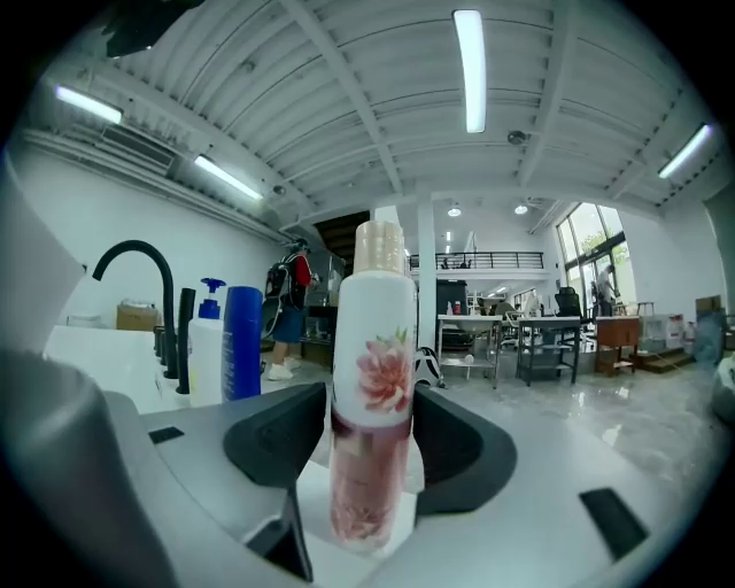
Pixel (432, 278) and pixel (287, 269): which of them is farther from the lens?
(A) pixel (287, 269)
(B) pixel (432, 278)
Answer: B
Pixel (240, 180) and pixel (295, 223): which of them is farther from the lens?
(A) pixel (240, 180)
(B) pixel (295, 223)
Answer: B
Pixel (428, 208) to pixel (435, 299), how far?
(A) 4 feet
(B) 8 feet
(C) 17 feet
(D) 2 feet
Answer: A
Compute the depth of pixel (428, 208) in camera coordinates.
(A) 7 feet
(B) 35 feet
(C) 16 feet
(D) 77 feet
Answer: A
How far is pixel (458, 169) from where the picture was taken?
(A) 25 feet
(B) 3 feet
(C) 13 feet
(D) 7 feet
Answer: D
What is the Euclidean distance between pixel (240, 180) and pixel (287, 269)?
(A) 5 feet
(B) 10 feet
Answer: A
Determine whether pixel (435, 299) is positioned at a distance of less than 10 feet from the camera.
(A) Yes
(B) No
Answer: A
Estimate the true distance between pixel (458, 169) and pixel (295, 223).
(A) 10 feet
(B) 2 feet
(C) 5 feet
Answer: A
